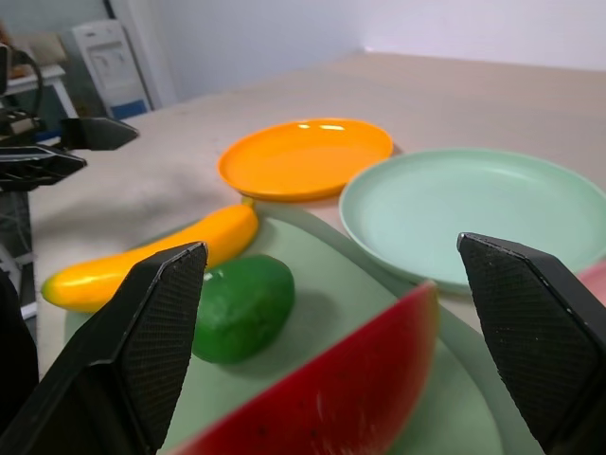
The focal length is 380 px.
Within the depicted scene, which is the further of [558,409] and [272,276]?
[272,276]

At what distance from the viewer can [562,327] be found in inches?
2.52

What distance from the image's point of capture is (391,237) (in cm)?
27.4

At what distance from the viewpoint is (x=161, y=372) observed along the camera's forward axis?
71 millimetres

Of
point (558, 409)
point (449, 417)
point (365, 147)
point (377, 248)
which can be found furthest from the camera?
point (365, 147)

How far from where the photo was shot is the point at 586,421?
6.1 cm

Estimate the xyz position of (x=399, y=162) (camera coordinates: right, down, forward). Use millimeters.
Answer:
(97, -62, 357)

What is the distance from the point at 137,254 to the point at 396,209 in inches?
7.80

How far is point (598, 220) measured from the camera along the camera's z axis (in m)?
0.25

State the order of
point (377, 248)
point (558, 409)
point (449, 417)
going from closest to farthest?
1. point (558, 409)
2. point (449, 417)
3. point (377, 248)

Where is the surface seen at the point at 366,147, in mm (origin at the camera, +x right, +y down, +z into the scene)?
(76, -88, 412)

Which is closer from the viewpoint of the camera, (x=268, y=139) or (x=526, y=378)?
(x=526, y=378)

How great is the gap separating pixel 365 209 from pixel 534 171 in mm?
149

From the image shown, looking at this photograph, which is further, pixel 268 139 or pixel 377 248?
pixel 268 139

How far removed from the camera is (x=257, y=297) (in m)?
0.20

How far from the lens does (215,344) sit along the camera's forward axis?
193 mm

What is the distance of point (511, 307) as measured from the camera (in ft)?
0.26

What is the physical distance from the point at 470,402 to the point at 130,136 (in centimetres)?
29.5

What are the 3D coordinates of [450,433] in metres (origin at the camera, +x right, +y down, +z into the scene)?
(0.066, 0.090, 0.160)

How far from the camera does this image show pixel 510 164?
330mm

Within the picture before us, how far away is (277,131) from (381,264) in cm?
30.2

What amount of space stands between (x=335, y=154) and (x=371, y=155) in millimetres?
42

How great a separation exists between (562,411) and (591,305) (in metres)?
0.02
